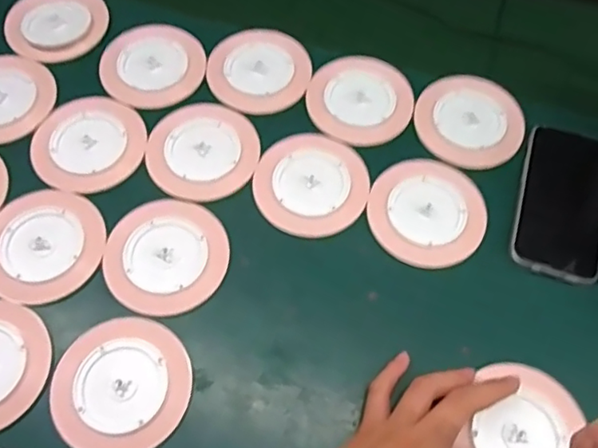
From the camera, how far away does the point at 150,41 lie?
578 mm

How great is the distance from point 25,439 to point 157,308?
0.13 meters

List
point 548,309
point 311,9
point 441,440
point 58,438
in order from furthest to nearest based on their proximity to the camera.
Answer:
1. point 311,9
2. point 548,309
3. point 58,438
4. point 441,440

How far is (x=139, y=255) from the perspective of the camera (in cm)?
47.7

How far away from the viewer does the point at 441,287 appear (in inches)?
18.63

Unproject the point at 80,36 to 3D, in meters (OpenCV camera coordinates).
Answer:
(-0.222, -0.191, 0.583)

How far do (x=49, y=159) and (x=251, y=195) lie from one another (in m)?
0.18

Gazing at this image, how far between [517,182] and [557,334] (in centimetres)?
13.9

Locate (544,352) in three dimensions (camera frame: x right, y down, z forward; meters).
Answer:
(0.191, 0.100, 0.444)

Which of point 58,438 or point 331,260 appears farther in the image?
point 331,260

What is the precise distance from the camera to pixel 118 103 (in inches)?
21.38

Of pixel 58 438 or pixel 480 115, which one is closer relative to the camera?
pixel 58 438

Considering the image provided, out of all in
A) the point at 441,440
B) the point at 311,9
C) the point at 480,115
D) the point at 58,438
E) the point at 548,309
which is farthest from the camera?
the point at 311,9

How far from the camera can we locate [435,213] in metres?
0.50

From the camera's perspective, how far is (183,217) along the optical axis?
0.49 metres

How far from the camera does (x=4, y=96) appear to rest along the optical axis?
544 mm

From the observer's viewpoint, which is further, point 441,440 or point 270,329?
point 270,329

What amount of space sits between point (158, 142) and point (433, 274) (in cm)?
27.3

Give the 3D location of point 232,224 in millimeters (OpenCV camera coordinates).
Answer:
(-57, 0, 491)

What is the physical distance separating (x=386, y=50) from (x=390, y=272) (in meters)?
0.28

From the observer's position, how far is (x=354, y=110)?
54.7cm

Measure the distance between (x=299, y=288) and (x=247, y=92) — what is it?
8.08 inches

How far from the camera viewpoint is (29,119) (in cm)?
53.5
